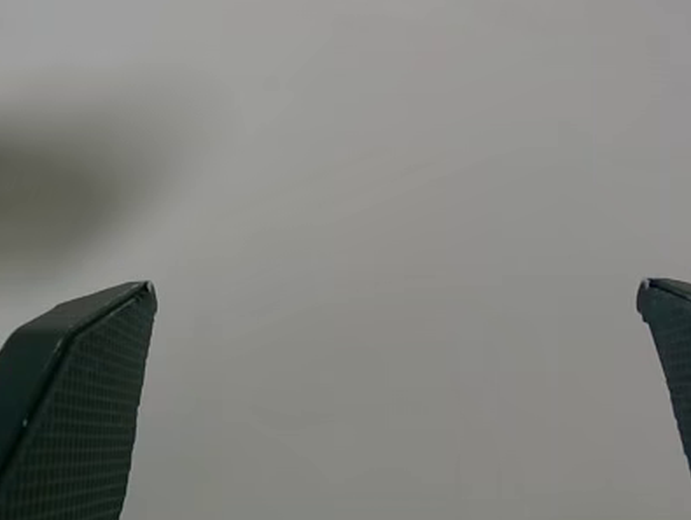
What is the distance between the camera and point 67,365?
0.230 ft

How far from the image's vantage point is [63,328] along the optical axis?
7.5cm

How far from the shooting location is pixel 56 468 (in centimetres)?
6.7

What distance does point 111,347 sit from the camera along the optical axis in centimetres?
8.4

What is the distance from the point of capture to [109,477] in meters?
0.08

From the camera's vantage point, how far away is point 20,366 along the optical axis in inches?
2.73

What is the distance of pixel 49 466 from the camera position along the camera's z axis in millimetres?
66

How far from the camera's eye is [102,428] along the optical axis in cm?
8.0

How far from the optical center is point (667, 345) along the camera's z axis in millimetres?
98
